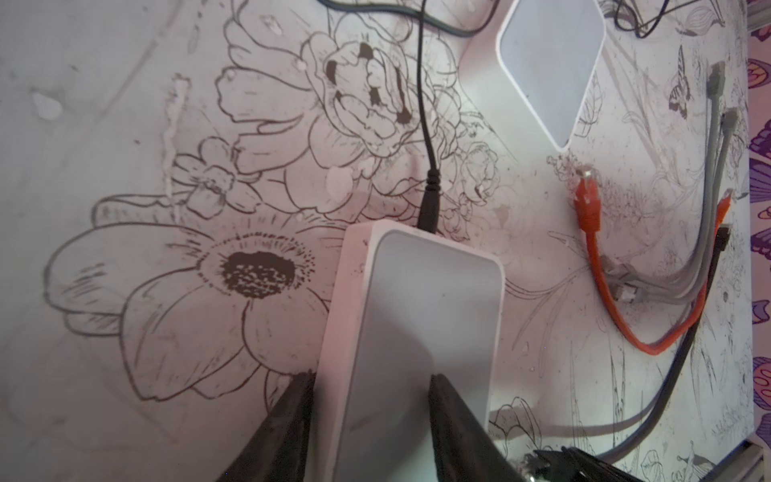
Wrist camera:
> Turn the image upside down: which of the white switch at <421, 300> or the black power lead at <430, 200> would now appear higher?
the white switch
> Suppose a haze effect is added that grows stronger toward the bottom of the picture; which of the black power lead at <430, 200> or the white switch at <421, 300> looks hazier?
the white switch
